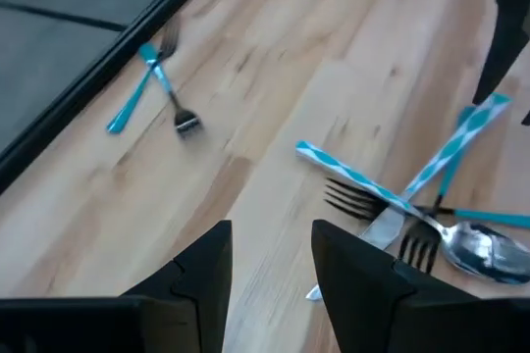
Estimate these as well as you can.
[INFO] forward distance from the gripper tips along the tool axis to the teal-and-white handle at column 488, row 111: 163 millimeters.
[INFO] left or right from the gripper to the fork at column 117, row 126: Left.
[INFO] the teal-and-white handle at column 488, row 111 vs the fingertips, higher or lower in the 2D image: Higher.
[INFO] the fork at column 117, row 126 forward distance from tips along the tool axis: 246 millimeters.
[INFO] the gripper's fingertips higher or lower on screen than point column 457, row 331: Higher.
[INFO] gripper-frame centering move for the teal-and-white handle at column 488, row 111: Right 188 millimeters and up 21 millimeters.
